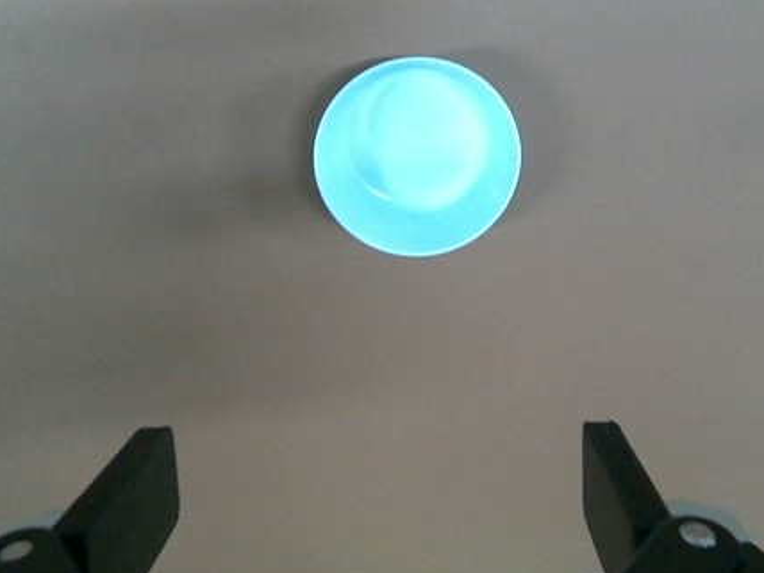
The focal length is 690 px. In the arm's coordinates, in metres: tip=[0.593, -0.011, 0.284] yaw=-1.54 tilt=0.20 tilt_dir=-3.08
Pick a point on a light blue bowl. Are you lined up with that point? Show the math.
Light blue bowl: pixel (418, 141)
Going straight down, the gripper lands at: (399, 141)
Offset right in the image ~ 0.011 m
Offset up in the image ~ 0.000 m
Image right, in the arm's axes = (cos(yaw), sin(yaw)) = (cos(-1.54), sin(-1.54)) = (0.031, -1.000)
Image up, in the arm's axes = (-sin(yaw), cos(yaw)) = (1.000, 0.031)
Move = offset right * image right + offset up * image up = 0.011 * (0.031, -1.000) + 0.000 * (1.000, 0.031) = (0.000, -0.011) m
New position = tip + move = (0.593, -0.011) + (0.000, -0.011) = (0.593, -0.022) m
Distance to move = sqrt(0.000**2 + (-0.011)**2) = 0.011 m
Lined up (within 0.02 m)? 0.011 < 0.02, so yes
